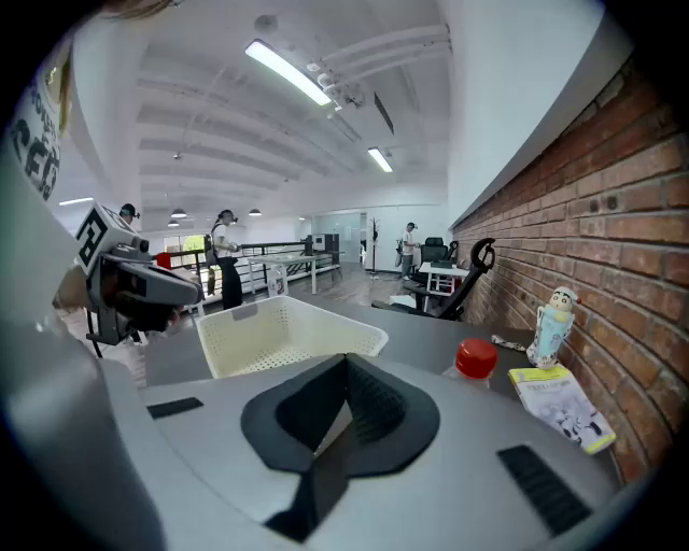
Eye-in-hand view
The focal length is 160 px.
> What is the distance between the box near [284, 327] and the bottle near [476, 361], measured point to point (cm)?
50 cm.
> Depth to the box near [284, 327], please. Measure in cm.
48 cm.
> distance camera the bottle near [476, 361]
Measure in cm.
9 cm.
> What's the z-distance of the spot at [439, 169] from the camera (cm)?
368 cm.
> How far back from the lens is the spot at [300, 197] (cm)?
604 cm.
> What's the range from the camera to the spot at [295, 128] (cm)?
264 cm.
> How far away from the viewer does the spot at [397, 211] sit (cm)?
464 cm.
> Find the distance between the spot at [299, 135] and the camera. Measure in cm.
286 cm.
